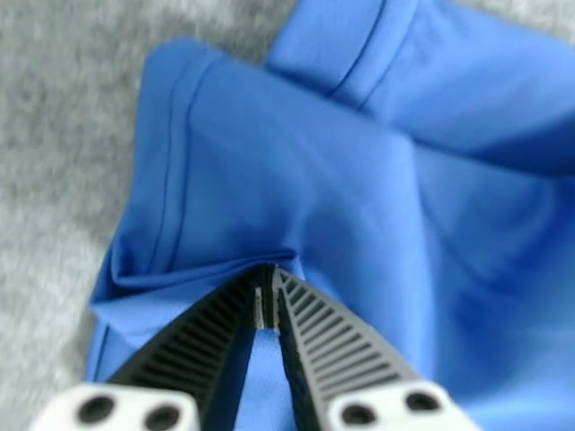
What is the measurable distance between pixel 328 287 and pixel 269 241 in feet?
0.087

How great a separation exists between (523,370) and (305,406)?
0.102 metres

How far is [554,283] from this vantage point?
0.449 ft

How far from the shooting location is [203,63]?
0.130 meters

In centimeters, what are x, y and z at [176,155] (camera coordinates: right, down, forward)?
(-3.6, -1.9, 13.9)

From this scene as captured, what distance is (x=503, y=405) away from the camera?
0.148 m

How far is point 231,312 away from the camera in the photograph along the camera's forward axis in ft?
0.345

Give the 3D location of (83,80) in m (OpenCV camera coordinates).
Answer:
(-0.063, -0.042, 0.132)

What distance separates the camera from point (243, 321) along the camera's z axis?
106mm

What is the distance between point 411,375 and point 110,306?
4.18 inches

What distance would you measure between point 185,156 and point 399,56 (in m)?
0.076

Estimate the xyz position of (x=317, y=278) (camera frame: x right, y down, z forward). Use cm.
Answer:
(1.3, 2.4, 14.5)

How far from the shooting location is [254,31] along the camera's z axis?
12.7 cm

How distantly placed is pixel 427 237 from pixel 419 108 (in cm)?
4.4

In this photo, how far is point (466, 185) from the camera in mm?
139

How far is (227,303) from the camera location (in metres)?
0.108

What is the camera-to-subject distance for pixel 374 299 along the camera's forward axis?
0.143 m

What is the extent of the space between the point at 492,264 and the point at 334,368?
0.282 ft
